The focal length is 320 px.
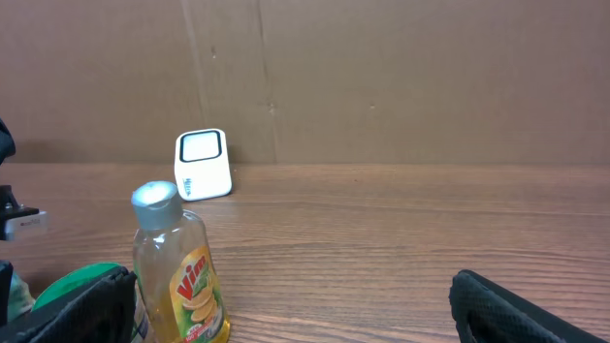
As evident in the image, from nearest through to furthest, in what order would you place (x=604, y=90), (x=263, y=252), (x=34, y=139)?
1. (x=263, y=252)
2. (x=604, y=90)
3. (x=34, y=139)

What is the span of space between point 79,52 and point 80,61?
0.69 inches

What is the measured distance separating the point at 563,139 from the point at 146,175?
31.09 inches

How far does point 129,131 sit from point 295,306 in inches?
23.24

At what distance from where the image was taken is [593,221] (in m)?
0.413

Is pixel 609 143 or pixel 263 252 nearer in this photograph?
pixel 263 252

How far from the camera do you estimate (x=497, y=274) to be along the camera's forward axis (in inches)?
13.41

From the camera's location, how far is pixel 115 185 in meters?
0.618

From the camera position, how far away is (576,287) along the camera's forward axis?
31.8cm

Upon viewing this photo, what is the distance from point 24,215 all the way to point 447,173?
601 mm

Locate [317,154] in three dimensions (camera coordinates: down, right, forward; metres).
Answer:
(-0.035, 0.026, 0.640)

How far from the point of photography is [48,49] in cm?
65.3

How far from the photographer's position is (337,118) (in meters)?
0.600

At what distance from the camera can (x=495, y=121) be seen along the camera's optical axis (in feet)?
1.809

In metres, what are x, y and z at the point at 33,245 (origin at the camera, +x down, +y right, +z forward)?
(0.108, -0.395, 0.449)

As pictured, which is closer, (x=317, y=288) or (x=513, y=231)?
(x=317, y=288)

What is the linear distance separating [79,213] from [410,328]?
0.542 metres

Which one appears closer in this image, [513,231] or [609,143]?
[513,231]

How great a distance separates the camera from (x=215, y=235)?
44.1 centimetres

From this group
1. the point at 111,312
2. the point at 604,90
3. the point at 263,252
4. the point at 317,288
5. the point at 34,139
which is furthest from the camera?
the point at 34,139

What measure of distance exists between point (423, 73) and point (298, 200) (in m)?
0.305

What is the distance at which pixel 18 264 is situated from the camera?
16.19 inches

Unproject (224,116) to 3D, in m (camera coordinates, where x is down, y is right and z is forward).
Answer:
(-0.112, -0.165, 0.640)
